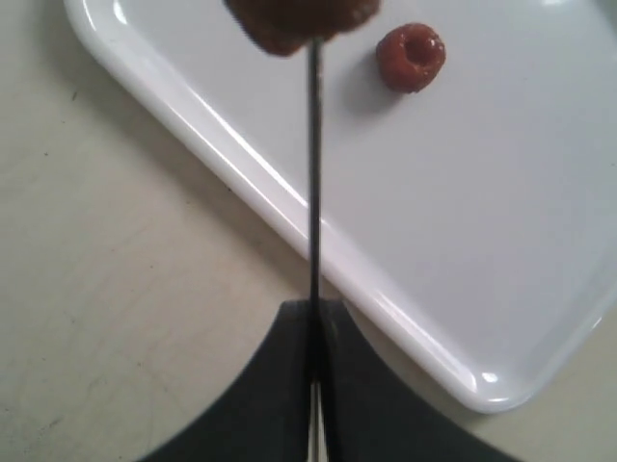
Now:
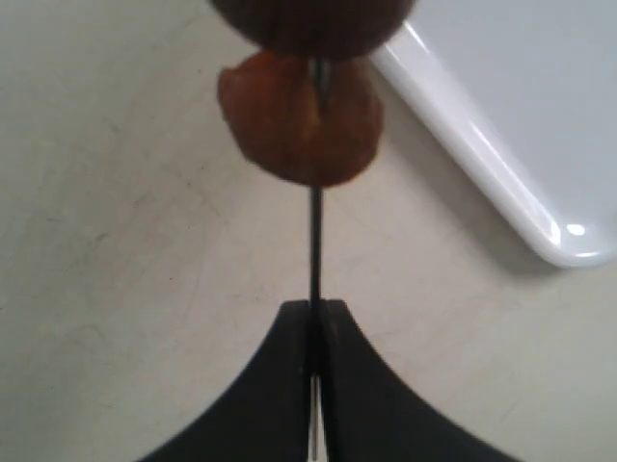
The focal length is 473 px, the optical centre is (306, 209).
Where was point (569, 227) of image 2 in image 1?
[484, 375]
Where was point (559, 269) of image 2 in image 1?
[482, 415]
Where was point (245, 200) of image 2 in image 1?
[190, 374]
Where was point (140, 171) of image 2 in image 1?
[94, 357]
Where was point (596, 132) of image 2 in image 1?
[489, 291]
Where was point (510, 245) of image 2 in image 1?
[435, 395]
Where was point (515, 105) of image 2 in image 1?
[418, 274]
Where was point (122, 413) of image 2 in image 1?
out of view
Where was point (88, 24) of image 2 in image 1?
[55, 238]
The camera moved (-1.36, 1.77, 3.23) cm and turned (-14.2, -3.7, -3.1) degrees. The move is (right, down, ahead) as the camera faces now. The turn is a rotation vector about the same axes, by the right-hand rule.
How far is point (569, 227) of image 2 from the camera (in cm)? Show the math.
Match in image 1: (484, 375)
Lens distortion: small
Without the rotation = (484, 375) rotated by (14.2, 3.7, 3.1) degrees = (503, 264)
Disparity in x = 503 − 569 = -66 px
Pixels from centre = 503 − 306 = 197 px
Depth = (focal length × move right − pixels from centre × move ahead) / disparity = (473 × (-1.36) − 197 × 3.23) / (-66) = (-643.28 − 636.31) / (-66) = -1279.59 / (-66) = 19.4 cm
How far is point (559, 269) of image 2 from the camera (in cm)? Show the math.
Match in image 1: (482, 415)
Lens distortion: small
Without the rotation = (482, 415) rotated by (14.2, 3.7, 3.1) degrees = (495, 299)
Disparity in x = 495 − 559 = -64 px
Pixels from centre = 495 − 306 = 189 px
Depth = (focal length × move right − pixels from centre × move ahead) / disparity = (473 × (-1.36) − 189 × 3.23) / (-64) = (-643.28 − 610.47) / (-64) = -1253.75 / (-64) = 19.6 cm
